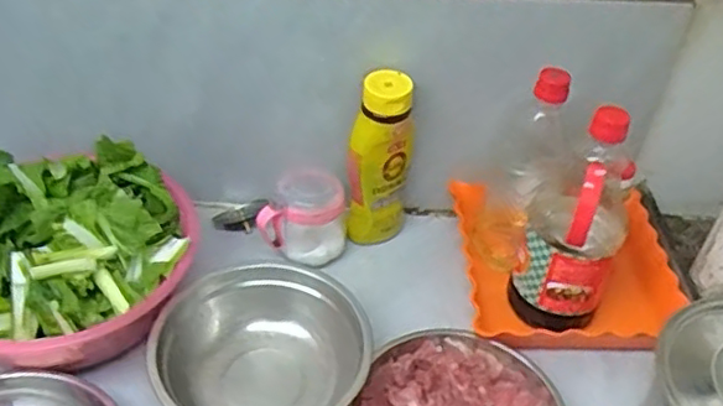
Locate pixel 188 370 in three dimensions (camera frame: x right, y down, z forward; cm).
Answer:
(-17.5, 17.0, 74.6)

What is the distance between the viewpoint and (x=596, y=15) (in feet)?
2.608

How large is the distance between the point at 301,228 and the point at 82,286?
276 millimetres

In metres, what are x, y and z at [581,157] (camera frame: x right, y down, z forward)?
(0.223, -0.046, 0.748)

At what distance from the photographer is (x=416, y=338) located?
78.1cm

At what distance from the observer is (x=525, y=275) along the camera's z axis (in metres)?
0.811

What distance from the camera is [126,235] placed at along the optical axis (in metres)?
0.760

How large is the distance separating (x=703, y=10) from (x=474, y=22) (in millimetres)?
248

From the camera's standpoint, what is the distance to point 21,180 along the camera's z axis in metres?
0.752

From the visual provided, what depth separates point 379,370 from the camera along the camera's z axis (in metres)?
0.760

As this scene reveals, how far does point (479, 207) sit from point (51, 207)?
501 millimetres

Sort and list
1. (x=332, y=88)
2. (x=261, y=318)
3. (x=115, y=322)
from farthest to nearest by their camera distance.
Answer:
(x=332, y=88)
(x=261, y=318)
(x=115, y=322)

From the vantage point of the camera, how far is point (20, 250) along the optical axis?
734 mm

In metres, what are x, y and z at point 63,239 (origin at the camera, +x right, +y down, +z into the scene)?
(-0.296, 0.036, 0.732)

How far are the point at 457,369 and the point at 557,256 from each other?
0.513ft

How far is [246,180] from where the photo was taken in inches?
40.68

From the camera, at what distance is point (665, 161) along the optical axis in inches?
37.05

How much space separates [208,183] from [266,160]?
0.097m

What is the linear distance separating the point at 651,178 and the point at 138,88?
0.671 meters

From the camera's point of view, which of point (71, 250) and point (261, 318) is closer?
point (71, 250)

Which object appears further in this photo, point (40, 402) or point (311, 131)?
point (311, 131)

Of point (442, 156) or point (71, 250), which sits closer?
point (71, 250)

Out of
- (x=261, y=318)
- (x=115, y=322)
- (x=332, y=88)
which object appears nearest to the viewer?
(x=115, y=322)
